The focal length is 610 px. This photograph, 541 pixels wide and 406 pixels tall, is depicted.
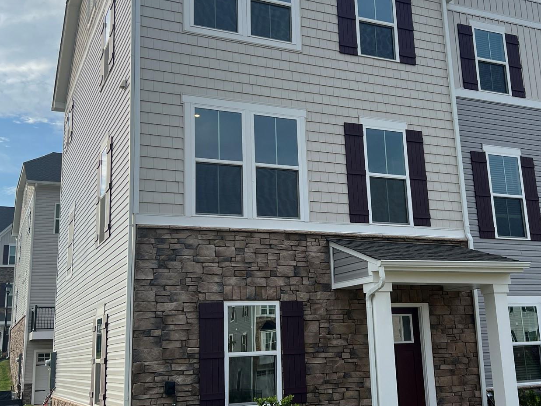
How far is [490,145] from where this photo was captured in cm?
1260

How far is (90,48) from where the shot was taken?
14.5 meters

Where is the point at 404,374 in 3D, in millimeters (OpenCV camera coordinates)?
(2316, 2952, 10635)

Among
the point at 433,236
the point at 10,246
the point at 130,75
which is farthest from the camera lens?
the point at 10,246

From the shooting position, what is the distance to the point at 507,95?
13.1m

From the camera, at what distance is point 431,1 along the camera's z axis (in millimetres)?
12460

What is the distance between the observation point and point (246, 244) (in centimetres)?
968

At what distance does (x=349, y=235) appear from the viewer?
34.6ft

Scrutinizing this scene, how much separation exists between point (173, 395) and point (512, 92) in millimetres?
9509

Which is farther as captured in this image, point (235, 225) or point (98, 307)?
point (98, 307)

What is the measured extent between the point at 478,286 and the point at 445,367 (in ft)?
5.23

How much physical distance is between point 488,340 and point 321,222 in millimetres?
3636

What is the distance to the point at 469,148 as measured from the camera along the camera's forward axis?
1238cm

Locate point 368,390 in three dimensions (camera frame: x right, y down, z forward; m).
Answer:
(1.59, 3.03, 10.00)

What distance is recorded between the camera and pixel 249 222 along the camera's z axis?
32.0 feet

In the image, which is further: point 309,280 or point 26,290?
point 26,290

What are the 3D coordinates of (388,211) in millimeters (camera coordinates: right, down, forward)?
(2134, 145, 11054)

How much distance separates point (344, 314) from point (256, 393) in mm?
1938

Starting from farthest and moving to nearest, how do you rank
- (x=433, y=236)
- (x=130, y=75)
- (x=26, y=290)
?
(x=26, y=290), (x=433, y=236), (x=130, y=75)

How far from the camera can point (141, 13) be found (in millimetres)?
9767

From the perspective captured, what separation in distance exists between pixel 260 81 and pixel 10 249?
37189 millimetres

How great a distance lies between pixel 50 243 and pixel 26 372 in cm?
477
